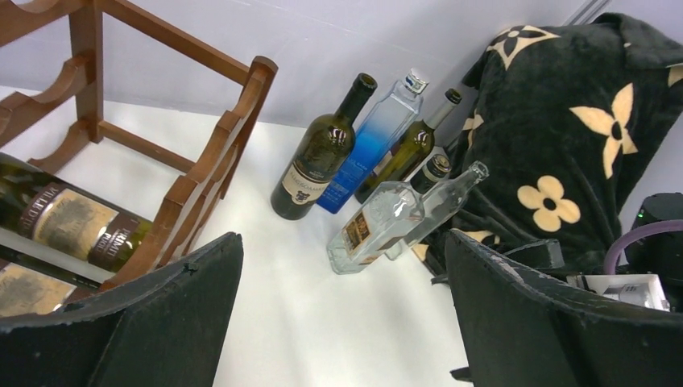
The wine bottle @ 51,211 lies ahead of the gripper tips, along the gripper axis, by 14.4 centimetres.
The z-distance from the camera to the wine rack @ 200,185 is 28.3 centimetres.
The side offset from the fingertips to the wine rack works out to 11.7 centimetres left.
